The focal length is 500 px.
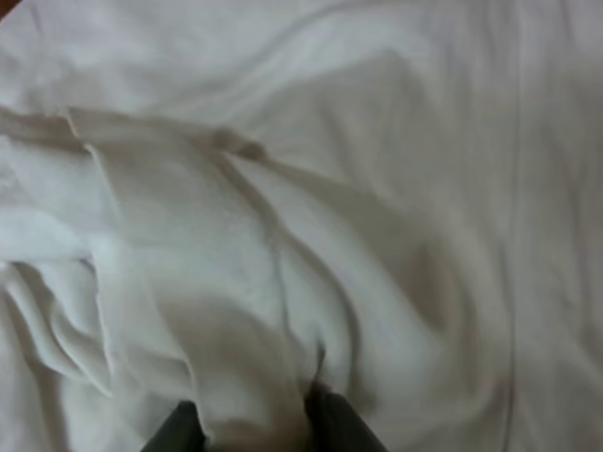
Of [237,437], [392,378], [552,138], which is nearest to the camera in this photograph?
[237,437]

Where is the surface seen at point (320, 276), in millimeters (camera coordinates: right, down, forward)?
(4, 10, 104)

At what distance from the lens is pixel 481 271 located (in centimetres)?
12.1

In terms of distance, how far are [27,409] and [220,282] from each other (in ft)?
0.155

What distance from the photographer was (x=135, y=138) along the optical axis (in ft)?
0.369

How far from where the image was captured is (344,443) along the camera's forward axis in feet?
0.233

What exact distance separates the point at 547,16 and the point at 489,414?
0.341 ft

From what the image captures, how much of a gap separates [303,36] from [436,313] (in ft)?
0.249

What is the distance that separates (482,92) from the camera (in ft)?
0.430

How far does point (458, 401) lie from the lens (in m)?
0.111

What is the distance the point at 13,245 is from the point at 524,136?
0.406 ft

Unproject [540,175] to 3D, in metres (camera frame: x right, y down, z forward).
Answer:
(0.059, -0.012, 0.128)

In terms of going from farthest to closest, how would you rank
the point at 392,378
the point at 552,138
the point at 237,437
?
the point at 552,138 > the point at 392,378 > the point at 237,437

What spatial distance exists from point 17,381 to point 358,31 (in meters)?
0.114

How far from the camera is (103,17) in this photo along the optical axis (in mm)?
126

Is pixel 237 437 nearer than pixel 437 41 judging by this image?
Yes

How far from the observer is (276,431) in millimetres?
88

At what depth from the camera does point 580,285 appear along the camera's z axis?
4.85 inches

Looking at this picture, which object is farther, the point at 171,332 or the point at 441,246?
the point at 441,246

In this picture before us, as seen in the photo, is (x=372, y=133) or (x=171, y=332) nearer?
(x=171, y=332)

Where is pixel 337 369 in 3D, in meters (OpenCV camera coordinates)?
(0.007, 0.029, 0.103)

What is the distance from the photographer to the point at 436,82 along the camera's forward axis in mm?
130

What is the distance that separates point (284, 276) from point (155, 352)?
0.029m
